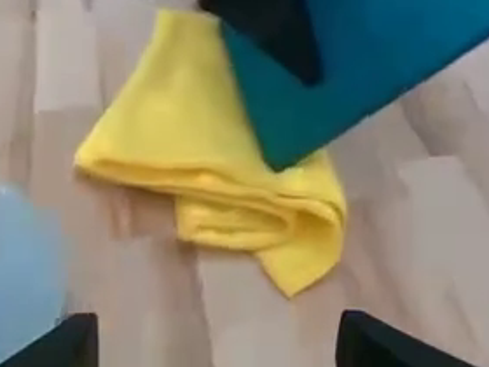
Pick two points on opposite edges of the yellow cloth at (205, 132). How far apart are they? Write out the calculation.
True size: about 16.4 cm
Edges: (128, 80), (343, 227)
Size in the image = sqrt((343 - 128)^2 + (227 - 80)^2) = 260 px
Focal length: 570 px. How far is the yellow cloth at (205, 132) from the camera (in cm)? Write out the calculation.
Depth = focal length * true size / size in the image = 570 * 16.4 / 260 = 36.0 cm
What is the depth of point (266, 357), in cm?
27.7
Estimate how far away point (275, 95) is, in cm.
32.9
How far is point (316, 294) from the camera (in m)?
0.299
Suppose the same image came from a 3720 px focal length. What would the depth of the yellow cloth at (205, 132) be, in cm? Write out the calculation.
Depth = focal length * true size / size in the image = 3720 * 16.4 / 260 = 234.6 cm
